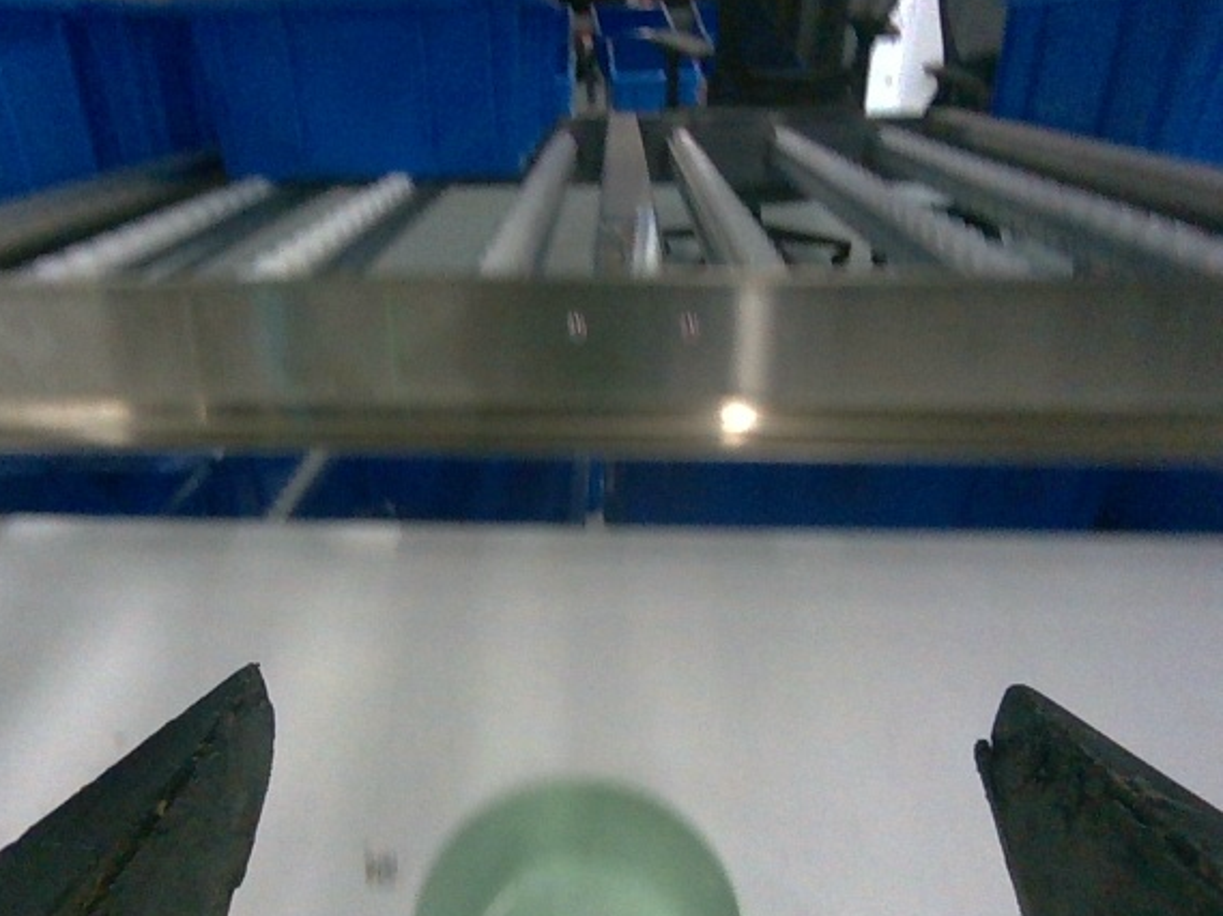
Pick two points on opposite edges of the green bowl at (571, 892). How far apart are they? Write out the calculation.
Actual size ~ 11.6 cm
Endpoints: (420, 892), (734, 892)
Size in the image = 734 - 420 = 314 px
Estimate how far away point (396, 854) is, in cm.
37.6
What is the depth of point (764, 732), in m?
0.42
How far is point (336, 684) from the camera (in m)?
0.46
